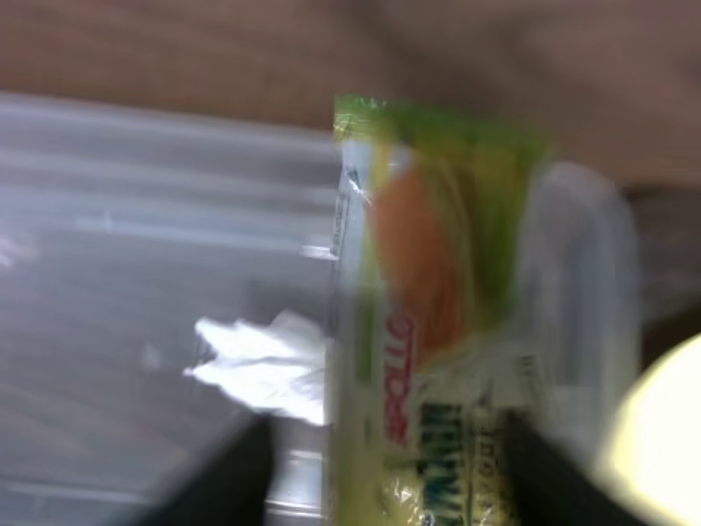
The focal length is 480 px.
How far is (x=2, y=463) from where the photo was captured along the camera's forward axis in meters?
0.210

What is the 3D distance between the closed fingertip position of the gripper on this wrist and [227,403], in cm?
13.3

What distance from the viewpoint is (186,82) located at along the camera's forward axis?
0.845ft

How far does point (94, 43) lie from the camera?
0.266 m

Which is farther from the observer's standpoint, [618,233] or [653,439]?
[618,233]

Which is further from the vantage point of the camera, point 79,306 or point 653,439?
point 79,306

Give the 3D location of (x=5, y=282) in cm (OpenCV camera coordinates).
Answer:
(-15.8, 0.9, 22.8)

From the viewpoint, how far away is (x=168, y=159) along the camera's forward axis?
0.793 feet

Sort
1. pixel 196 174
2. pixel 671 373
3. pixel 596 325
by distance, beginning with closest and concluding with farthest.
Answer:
pixel 671 373, pixel 596 325, pixel 196 174

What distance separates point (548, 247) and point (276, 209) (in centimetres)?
13.1

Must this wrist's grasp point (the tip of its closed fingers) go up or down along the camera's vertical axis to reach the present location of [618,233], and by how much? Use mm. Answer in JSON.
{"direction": "up", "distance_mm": 49}

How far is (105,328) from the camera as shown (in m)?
0.222

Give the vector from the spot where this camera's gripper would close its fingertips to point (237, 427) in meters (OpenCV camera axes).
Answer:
(-0.054, 0.037, 0.113)

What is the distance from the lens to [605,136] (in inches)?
9.39

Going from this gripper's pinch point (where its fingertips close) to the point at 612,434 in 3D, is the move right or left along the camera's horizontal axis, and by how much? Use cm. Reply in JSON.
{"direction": "right", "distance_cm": 10.4}

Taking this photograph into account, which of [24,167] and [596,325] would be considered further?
[24,167]

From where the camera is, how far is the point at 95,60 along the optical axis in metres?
0.263

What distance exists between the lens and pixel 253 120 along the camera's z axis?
0.818 ft

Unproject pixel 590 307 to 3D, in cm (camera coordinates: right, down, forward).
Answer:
(11.2, 2.1, 21.3)

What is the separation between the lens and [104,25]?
0.268 metres

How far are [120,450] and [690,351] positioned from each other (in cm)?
24.6

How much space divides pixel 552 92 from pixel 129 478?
27.4 cm

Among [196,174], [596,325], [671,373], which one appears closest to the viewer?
[671,373]

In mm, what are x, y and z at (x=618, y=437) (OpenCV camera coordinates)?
(113, 74, 191)

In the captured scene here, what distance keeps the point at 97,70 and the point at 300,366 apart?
0.196 meters

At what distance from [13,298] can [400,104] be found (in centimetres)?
20.7

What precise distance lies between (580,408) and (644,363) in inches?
1.59
